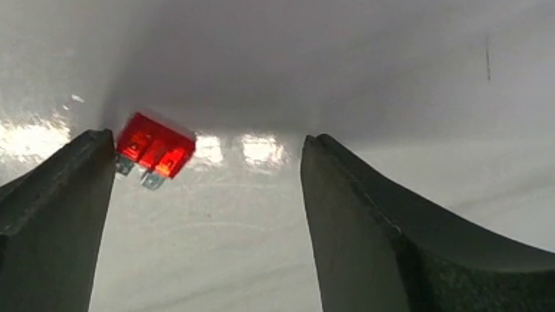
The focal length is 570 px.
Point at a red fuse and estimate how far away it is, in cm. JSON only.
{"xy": [148, 144], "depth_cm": 14.9}
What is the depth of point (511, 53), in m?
0.145
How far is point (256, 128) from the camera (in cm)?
15.1
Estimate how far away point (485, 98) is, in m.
0.150
